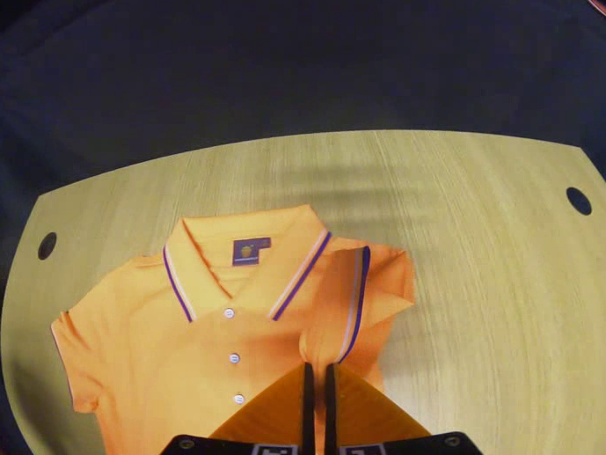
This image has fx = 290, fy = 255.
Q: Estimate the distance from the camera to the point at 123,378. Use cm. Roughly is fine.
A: 21 centimetres
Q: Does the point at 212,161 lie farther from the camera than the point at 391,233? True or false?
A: true
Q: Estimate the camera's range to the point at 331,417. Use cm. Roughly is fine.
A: 9 centimetres
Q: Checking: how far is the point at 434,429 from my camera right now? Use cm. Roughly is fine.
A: 17 centimetres
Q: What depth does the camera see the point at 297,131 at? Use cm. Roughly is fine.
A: 38 centimetres
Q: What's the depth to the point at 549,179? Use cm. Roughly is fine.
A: 32 centimetres
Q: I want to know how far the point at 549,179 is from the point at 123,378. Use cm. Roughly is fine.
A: 65 centimetres
